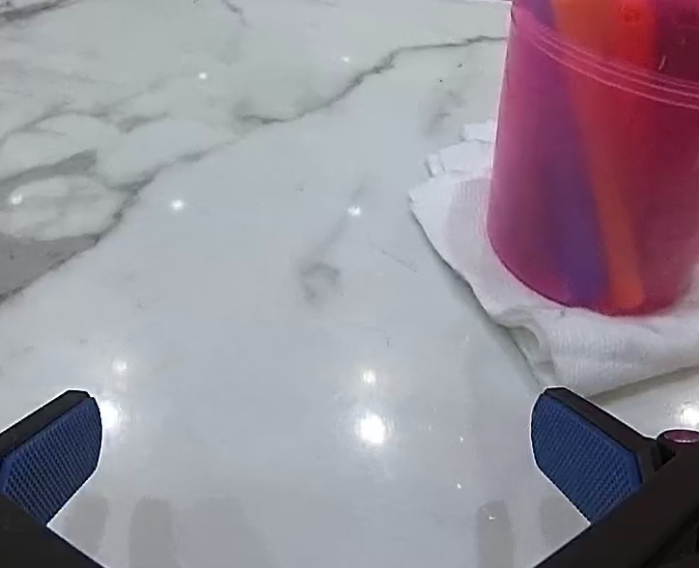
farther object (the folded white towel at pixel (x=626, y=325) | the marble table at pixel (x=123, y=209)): marble table
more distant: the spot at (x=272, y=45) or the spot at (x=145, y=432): spot at (x=272, y=45)
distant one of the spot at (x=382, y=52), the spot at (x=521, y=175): spot at (x=382, y=52)
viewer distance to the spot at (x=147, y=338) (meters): 0.218
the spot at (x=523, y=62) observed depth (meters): 0.196
